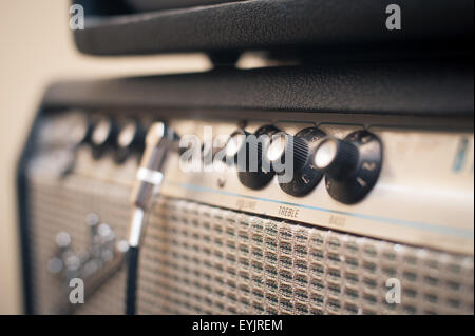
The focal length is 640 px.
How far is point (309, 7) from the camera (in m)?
0.266
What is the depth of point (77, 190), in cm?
37.8
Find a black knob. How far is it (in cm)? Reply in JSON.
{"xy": [349, 164], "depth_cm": 26.5}
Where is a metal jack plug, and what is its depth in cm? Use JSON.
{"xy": [145, 198], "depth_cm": 32.3}
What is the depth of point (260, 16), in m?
0.282
